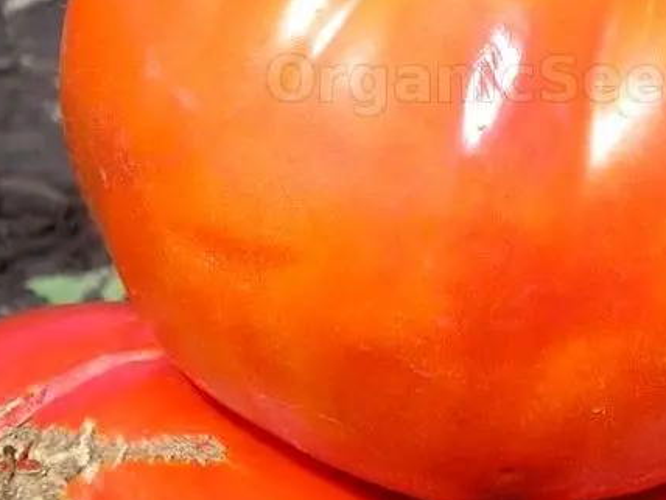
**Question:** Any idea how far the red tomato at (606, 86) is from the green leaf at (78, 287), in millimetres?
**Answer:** 250 millimetres.

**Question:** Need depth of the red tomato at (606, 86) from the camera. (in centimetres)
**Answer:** 26.0 centimetres.

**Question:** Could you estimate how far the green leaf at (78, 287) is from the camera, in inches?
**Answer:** 19.0 inches.

